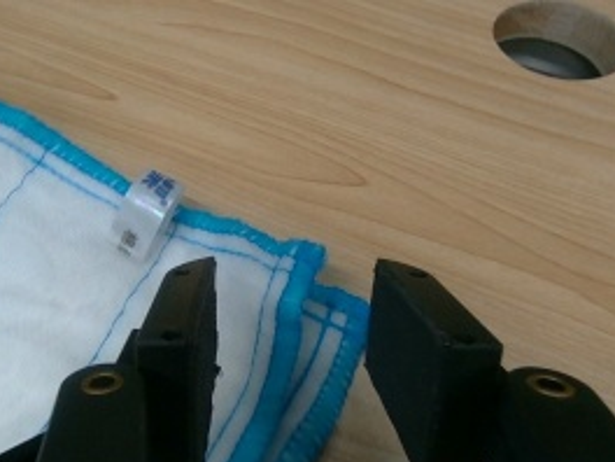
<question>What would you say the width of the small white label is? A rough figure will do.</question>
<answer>about 13mm</answer>
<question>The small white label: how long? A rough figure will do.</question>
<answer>about 23mm</answer>
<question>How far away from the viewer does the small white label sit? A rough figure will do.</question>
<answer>about 136mm</answer>
